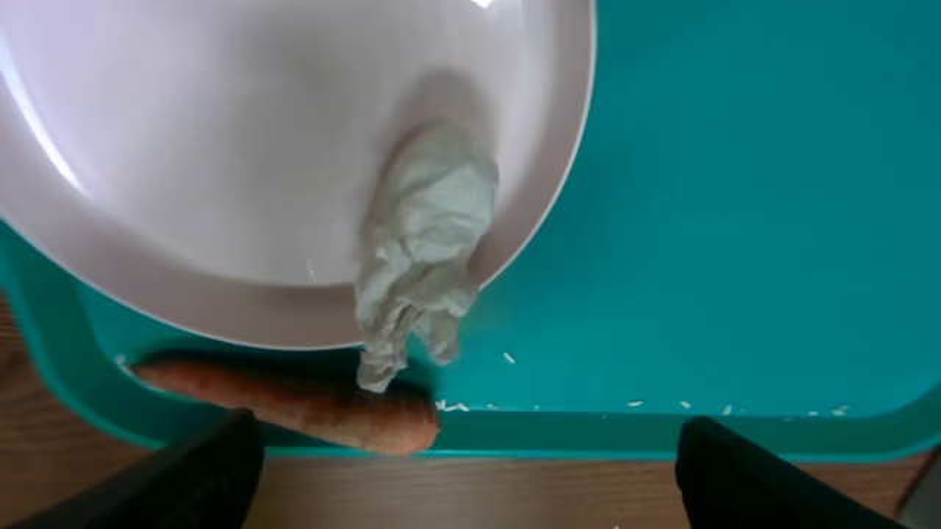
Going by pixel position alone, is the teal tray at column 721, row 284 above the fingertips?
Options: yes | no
yes
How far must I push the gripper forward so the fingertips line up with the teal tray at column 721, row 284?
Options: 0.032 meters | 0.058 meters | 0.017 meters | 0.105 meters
0.105 meters
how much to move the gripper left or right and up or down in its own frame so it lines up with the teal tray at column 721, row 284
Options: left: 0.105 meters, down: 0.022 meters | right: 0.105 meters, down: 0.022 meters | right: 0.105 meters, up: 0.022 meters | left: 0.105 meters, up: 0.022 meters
right: 0.105 meters, down: 0.022 meters
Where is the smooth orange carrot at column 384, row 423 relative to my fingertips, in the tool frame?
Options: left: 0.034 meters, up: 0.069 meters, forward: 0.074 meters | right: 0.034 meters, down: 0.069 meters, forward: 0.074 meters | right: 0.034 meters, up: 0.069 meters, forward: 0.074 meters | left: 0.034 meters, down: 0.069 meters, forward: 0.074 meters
left: 0.034 meters, down: 0.069 meters, forward: 0.074 meters
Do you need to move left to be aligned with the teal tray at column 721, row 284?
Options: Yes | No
No
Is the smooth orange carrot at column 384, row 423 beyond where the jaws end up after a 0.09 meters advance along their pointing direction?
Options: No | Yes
No
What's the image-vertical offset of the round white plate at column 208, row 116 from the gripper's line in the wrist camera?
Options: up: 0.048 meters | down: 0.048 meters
up: 0.048 meters
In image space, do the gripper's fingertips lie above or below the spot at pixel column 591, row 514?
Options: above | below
above
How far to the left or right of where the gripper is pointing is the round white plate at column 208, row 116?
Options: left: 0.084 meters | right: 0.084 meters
left: 0.084 meters
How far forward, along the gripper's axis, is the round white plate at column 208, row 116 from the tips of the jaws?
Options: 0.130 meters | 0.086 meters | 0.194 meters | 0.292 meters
0.086 meters
